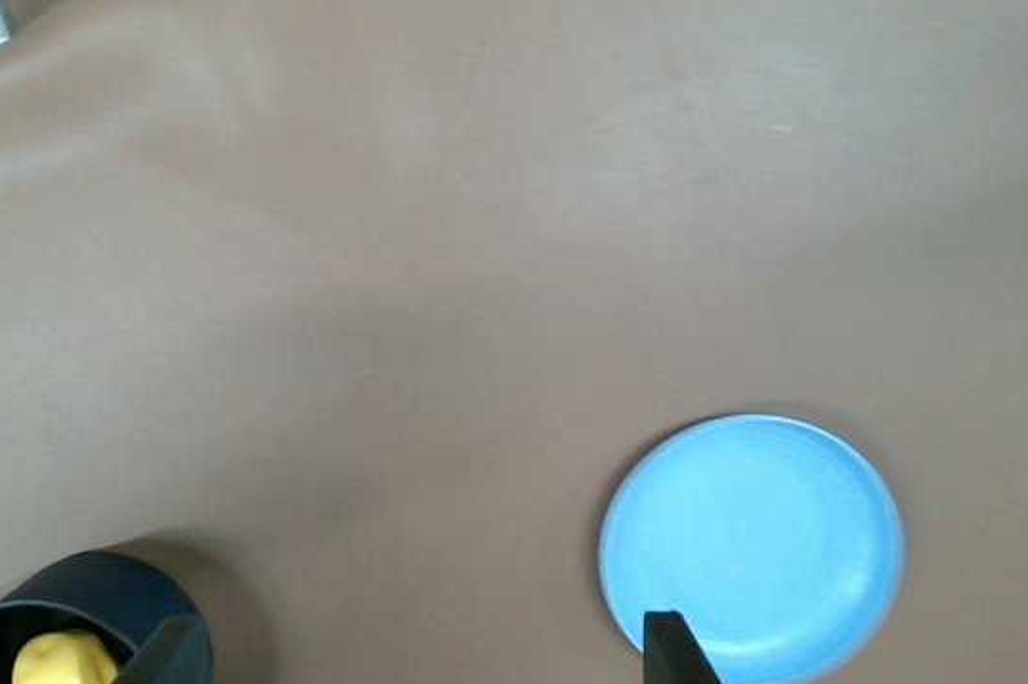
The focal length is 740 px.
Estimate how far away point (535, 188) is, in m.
0.49
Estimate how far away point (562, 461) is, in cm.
51.7
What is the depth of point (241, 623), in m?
0.55
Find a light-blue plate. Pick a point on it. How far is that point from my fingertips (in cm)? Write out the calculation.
Where the fingertips would meet: at (426, 623), depth ≈ 16.4 cm
Light-blue plate: at (757, 528), depth ≈ 50.9 cm
Forward = object depth − fingertip depth = 50.9 − 16.4 = 34.5 cm
Right of the fingertips ≈ 20.6 cm
Down from the fingertips ≈ 6.0 cm
Total distance = √(forward² + right² + down²) = √(34.5² + 20.6² + 6.0²) = 40.6 cm
